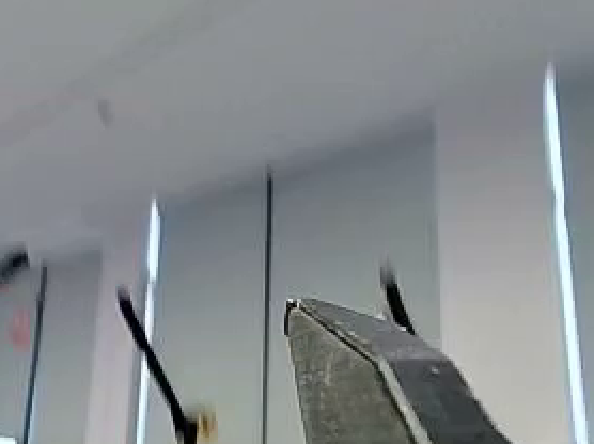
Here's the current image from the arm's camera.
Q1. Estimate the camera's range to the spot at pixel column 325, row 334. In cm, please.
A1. 8.7

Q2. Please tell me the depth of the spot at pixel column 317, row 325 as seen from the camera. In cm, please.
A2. 9.1

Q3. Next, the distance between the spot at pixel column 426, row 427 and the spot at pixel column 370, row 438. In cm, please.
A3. 0.9

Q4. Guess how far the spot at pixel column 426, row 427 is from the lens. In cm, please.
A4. 6.7

